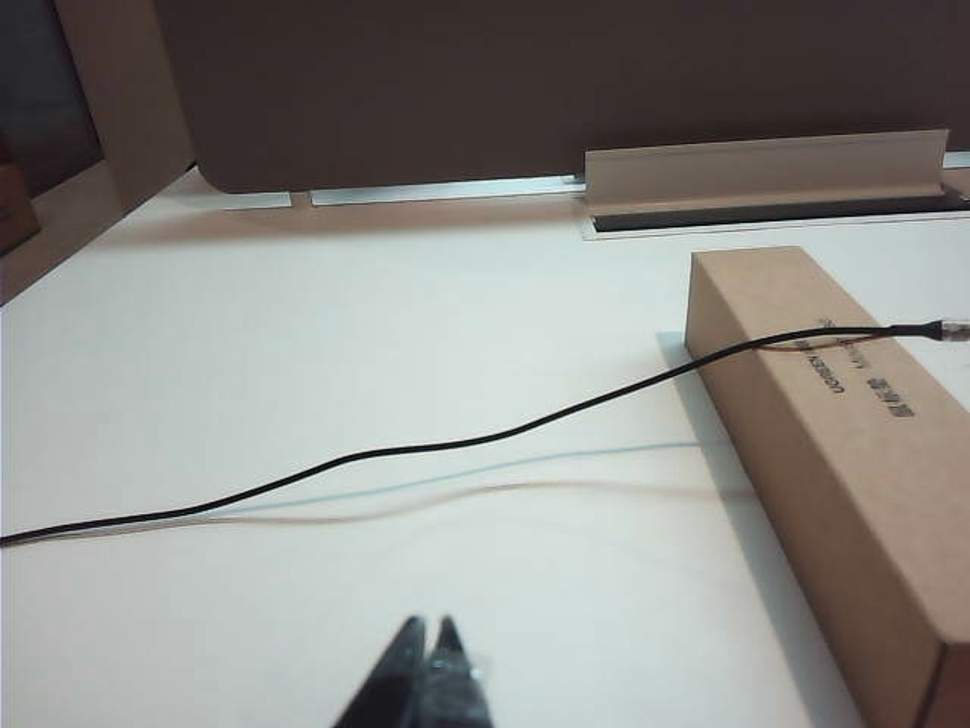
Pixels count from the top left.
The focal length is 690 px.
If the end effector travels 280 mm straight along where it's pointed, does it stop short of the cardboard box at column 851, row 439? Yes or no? no
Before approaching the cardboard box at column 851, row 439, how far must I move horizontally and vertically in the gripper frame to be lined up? The sideways and vertical offset from the gripper's axis to the cardboard box at column 851, row 439 is 14.1 cm to the right and 7.1 cm down.
